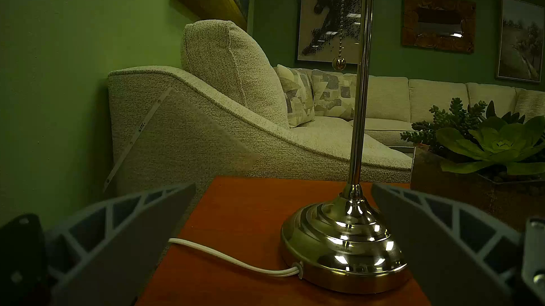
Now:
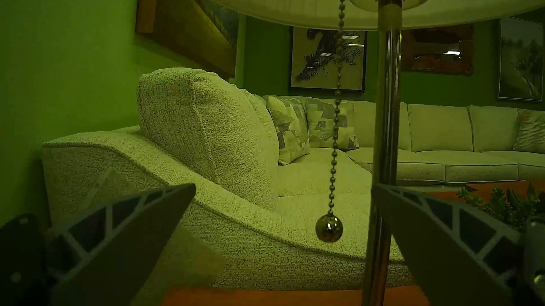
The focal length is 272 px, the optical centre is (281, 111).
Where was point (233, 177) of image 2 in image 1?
[258, 107]
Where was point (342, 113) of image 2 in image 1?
[345, 85]
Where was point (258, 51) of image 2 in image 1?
[266, 25]
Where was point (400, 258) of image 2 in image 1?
[387, 164]
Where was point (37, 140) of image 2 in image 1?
[104, 71]
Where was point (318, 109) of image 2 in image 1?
[323, 80]
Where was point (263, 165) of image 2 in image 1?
[280, 104]
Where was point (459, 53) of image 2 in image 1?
[462, 33]
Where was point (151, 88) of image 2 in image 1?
[195, 34]
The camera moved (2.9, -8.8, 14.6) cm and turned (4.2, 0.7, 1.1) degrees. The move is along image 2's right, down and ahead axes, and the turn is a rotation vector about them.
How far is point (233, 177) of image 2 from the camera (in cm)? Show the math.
Same point in image 1: (258, 107)
Lens distortion: small
With the camera's turn undone = (258, 107) rotated by (-4.2, -0.7, -1.1) degrees = (255, 127)
Shift in y = 127 - 177 = -50 px
Pixels from centre = 127 - 111 = 16 px
Depth = (focal length * move down - pixels from centre * move ahead) / shift = (272 * (-8.8) - 16 * 14.6) / (-50) = (-2393.6 - 233.6) / (-50) = -2627.2 / (-50) = 52.5 cm
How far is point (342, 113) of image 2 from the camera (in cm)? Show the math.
Same point in image 1: (345, 85)
Lens distortion: small
With the camera's turn undone = (345, 85) rotated by (-4.2, -0.7, -1.1) degrees = (341, 104)
Shift in y = 104 - 113 = -9 px, too small to triangulate
Depth ~ 234.2 cm
